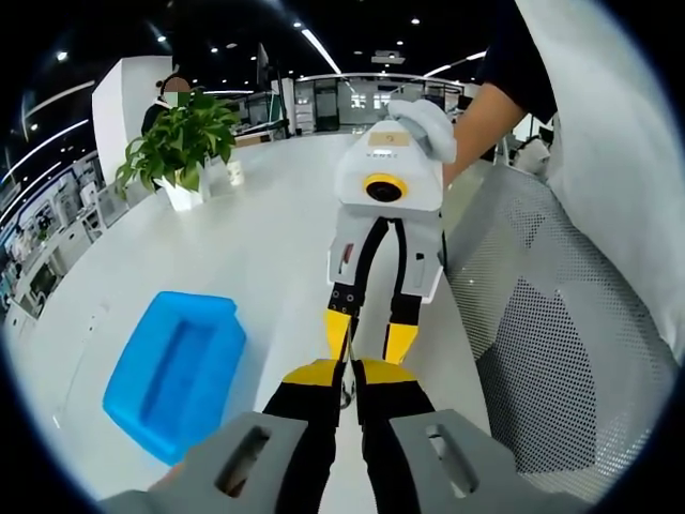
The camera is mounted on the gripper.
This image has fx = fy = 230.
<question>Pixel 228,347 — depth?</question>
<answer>Approximately 17.8 cm.</answer>
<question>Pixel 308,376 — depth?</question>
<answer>Approximately 9.1 cm.</answer>
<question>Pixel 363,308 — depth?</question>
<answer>Approximately 24.6 cm.</answer>
